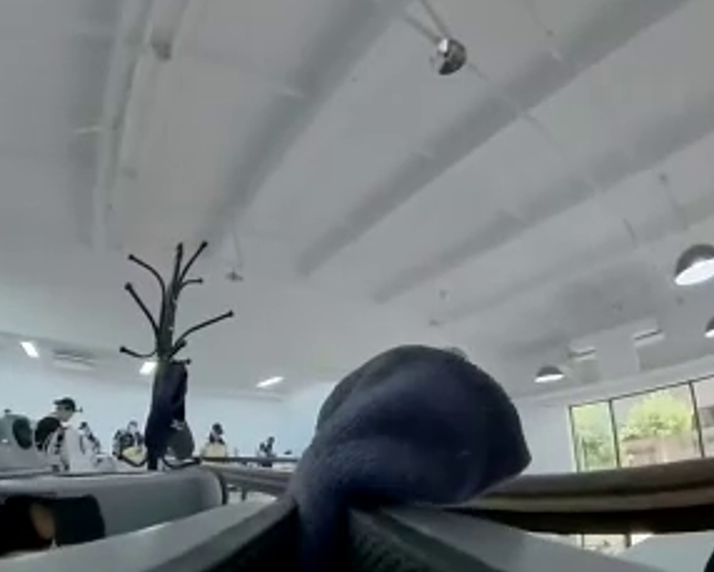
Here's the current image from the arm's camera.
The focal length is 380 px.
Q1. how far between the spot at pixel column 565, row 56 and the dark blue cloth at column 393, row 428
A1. 443 cm

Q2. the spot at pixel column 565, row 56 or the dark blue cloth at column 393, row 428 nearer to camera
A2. The dark blue cloth at column 393, row 428

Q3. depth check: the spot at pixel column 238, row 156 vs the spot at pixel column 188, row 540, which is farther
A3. The spot at pixel column 238, row 156

